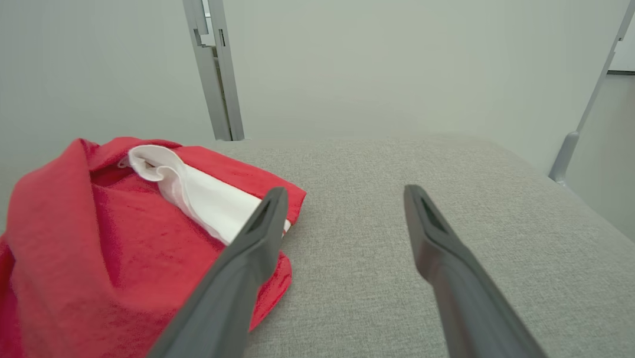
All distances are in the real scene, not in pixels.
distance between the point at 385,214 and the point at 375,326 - 0.120 m
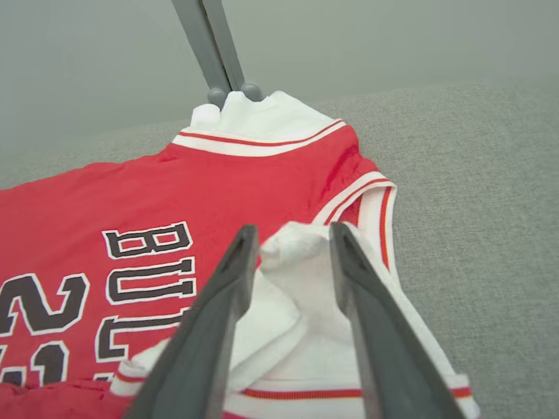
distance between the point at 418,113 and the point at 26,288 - 0.348 m
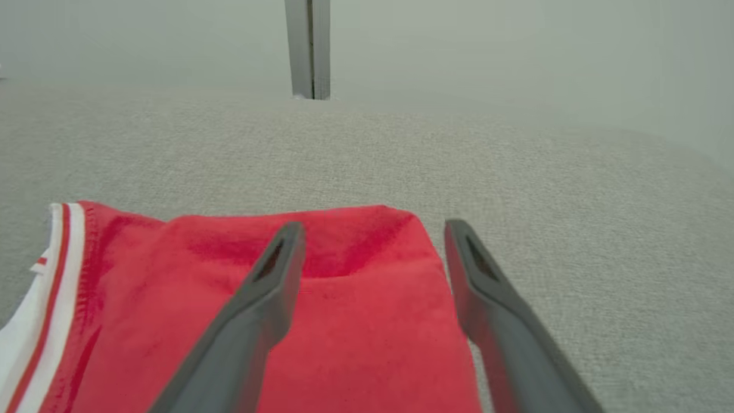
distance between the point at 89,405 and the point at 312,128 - 0.273 m
